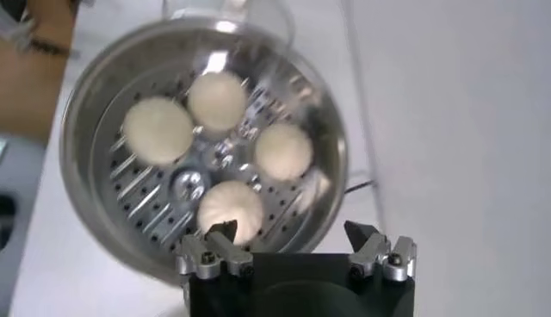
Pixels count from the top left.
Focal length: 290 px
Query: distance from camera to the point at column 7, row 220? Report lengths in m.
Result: Approximately 0.785m.
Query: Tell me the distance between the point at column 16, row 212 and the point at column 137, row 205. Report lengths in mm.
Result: They're about 765mm apart.
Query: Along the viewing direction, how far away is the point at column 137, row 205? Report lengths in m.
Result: That's 0.318m.
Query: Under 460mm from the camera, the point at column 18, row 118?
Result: No
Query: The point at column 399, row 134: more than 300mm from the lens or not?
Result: Yes
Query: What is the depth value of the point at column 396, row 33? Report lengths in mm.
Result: The depth is 583mm.
